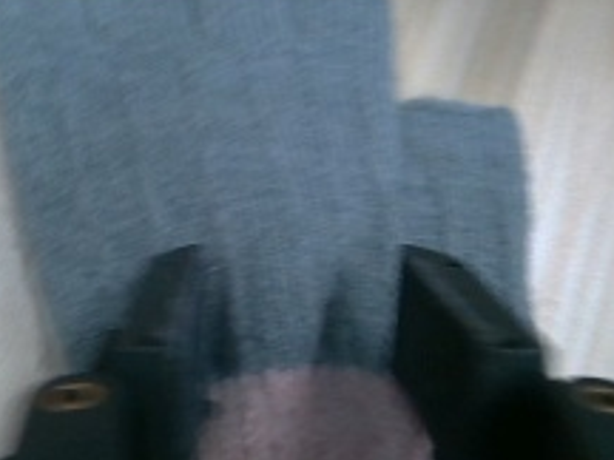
The camera depth at the spot at pixel (x=228, y=387) is 10.5 cm.
Ranking the spot at pixel (x=140, y=398) and the grey knit glove near (x=257, y=143) by depth, the farther comes out as the grey knit glove near (x=257, y=143).
Relative to the camera, the spot at pixel (x=561, y=353) sits at a depth of 14.9 cm.
The spot at pixel (x=29, y=336) is at a depth of 12.3 cm.
In camera coordinates, the spot at pixel (x=518, y=381) has a depth of 7.4 cm.
